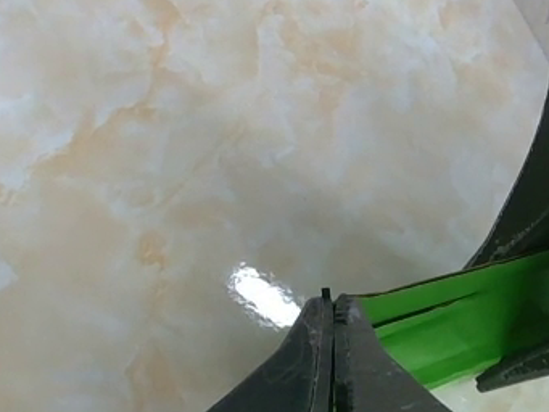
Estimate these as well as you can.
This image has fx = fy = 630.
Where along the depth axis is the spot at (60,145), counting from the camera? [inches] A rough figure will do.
Around 10in.
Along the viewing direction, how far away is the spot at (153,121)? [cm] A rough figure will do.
Its depth is about 27cm.
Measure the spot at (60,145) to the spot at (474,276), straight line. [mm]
It comes to 168mm.
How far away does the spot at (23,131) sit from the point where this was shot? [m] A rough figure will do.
Roughly 0.25m from the viewpoint.
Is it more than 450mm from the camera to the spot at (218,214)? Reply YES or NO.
NO.
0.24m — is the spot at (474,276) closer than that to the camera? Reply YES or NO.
YES.
